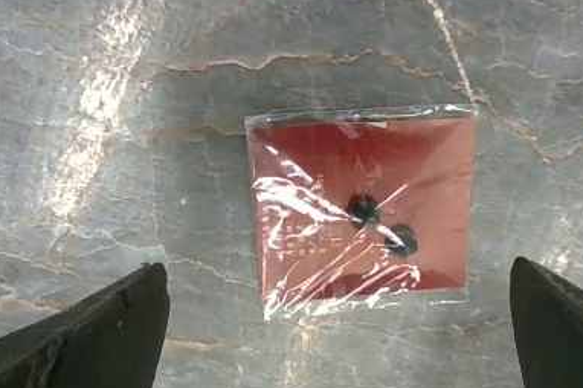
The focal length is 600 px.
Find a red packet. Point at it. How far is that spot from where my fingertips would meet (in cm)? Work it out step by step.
Where the fingertips would meet: pixel (335, 281), depth ≈ 14.9 cm
Red packet: pixel (360, 190), depth ≈ 19.2 cm
Forward = object depth - fingertip depth = 19.2 - 14.9 = 4.3 cm
Right of the fingertips ≈ 0.7 cm
Down from the fingertips ≈ -2.4 cm
Distance = sqrt(forward^2 + right^2 + down^2) = sqrt(4.3^2 + 0.7^2 + (-2.4)^2) = 5.0 cm
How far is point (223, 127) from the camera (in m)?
0.181
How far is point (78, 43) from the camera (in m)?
0.168
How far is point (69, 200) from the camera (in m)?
0.181
